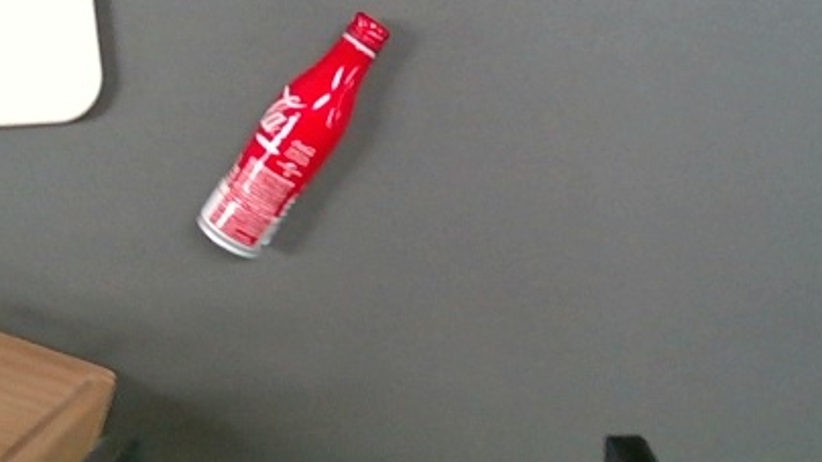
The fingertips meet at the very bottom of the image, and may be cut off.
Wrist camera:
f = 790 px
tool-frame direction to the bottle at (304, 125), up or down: Up
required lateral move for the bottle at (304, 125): Left
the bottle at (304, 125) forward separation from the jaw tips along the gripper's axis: 14.9 inches
